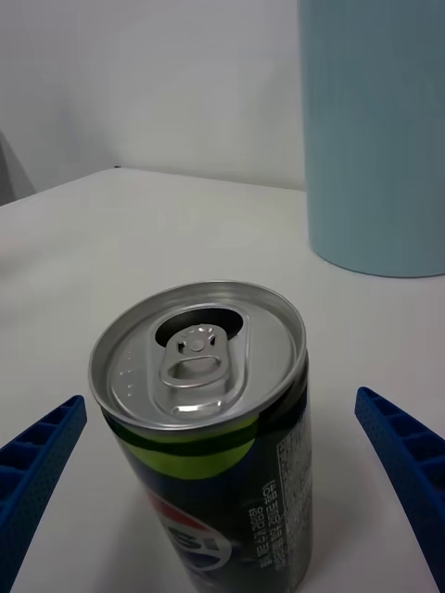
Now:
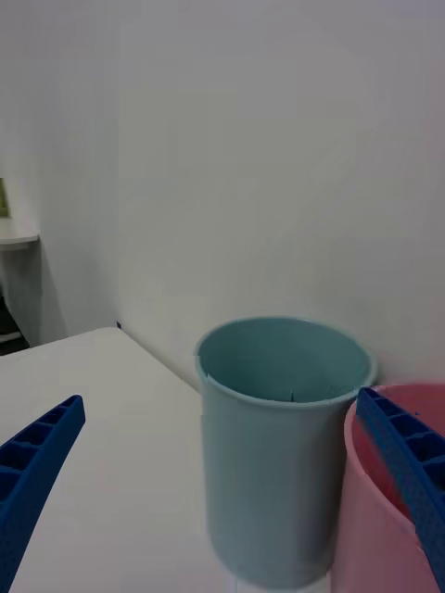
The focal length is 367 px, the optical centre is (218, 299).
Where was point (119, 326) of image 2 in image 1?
[118, 167]
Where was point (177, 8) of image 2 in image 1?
out of view
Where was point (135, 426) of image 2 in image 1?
[180, 216]
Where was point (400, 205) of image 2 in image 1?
out of view
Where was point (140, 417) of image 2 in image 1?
[182, 210]
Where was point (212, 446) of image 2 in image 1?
[345, 62]
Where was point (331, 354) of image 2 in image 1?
out of view
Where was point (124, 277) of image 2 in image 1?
[112, 91]
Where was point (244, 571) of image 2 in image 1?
[394, 266]
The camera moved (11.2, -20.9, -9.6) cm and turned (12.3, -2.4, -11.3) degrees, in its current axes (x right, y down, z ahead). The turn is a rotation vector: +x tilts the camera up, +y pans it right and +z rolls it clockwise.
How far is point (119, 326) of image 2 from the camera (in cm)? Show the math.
Same point in image 1: (118, 167)
Lens distortion: small
Without the rotation = (118, 167) rotated by (-12.3, 2.4, 11.3) degrees = (158, 237)
Parallax in y = 237 - 326 = -89 px
Pixels from centre = 237 - 299 = -62 px
Depth = (focal length * move down - pixels from centre * move ahead) / parallax = (367 * (-20.9) - (-62) * (-9.6)) / (-89) = (-7670.3 - 595.2) / (-89) = -8265.5 / (-89) = 92.9 cm
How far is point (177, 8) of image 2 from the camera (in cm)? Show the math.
Same point in image 1: out of view, so can't triangulate
Depth by eye ≈ 49.4 cm
